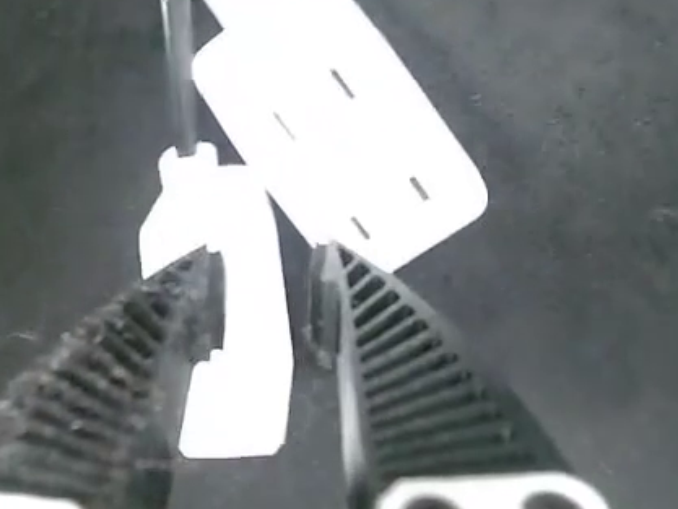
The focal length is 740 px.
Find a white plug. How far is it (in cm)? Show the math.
Position in the image: (306, 87)
Edge pixels: (250, 166), (398, 60)
Size in the image = sqrt((398 - 250)^2 + (166 - 60)^2) = 182 px
Physical size: about 3.4 cm
Depth = focal length * physical size / size in the image = 740 * 3.4 / 182 = 13.8 cm
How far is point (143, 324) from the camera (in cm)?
10.8
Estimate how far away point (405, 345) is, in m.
0.102
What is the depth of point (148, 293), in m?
0.116
